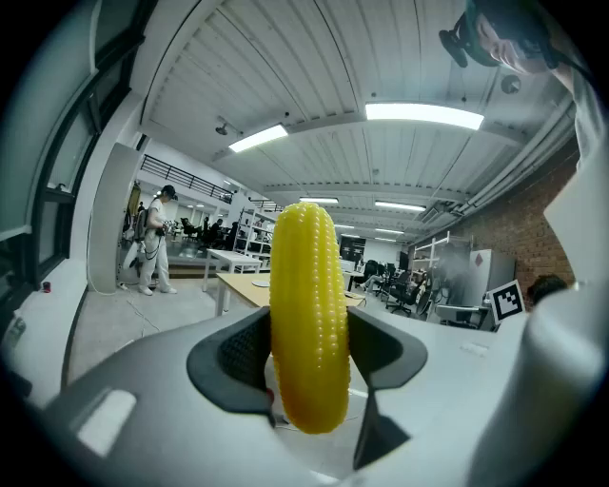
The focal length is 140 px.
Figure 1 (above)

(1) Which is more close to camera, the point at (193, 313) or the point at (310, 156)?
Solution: The point at (193, 313).
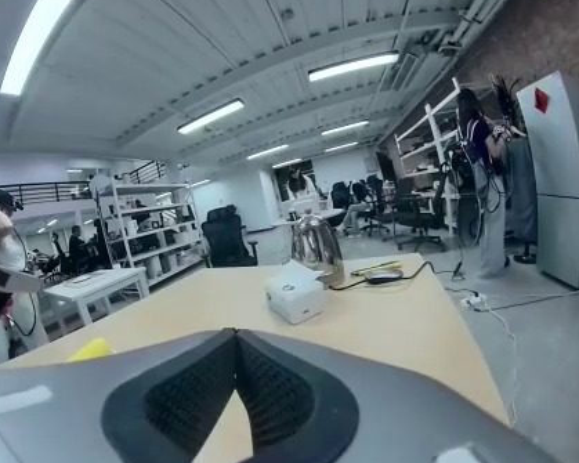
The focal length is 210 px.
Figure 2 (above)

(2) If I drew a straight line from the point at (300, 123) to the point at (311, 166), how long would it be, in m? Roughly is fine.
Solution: 1.2 m.
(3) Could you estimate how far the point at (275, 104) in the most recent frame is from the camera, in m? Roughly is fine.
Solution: 3.7 m.
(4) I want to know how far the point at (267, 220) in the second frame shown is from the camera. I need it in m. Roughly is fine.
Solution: 5.3 m.
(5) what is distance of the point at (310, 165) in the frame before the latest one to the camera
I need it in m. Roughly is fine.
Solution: 2.9 m.
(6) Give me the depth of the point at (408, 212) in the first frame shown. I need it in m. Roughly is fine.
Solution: 4.1 m.
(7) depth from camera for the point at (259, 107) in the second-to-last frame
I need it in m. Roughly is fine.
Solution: 1.6 m.
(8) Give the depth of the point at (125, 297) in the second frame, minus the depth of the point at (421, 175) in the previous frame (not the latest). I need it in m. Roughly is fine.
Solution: 0.5 m.
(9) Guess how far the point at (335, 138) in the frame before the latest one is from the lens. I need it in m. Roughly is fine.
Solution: 2.0 m.
